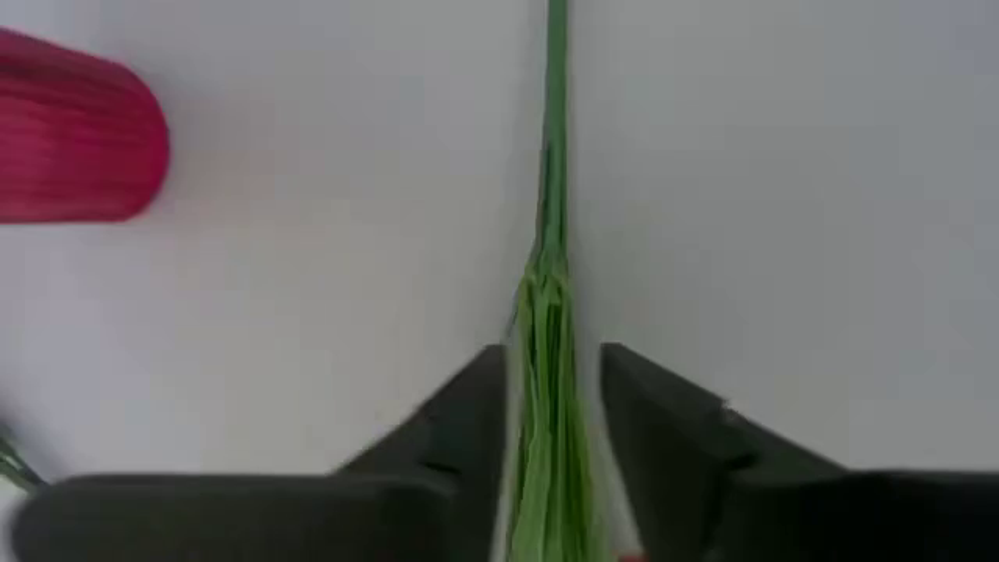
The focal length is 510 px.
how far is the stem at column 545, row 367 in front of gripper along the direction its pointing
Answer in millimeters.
38mm

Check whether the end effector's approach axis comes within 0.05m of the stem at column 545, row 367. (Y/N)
Y

